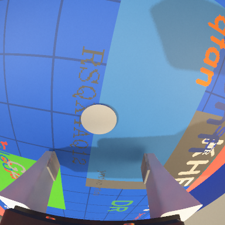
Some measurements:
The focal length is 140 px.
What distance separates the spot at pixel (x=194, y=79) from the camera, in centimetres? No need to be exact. 7 centimetres.
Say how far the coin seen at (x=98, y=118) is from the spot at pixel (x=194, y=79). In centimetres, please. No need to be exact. 6 centimetres.
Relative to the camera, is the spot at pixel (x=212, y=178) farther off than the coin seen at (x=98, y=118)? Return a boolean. True
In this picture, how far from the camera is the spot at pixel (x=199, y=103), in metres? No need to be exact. 0.08 metres.
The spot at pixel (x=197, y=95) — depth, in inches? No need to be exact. 3 inches.
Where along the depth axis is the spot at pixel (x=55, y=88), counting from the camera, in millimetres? 74 millimetres.
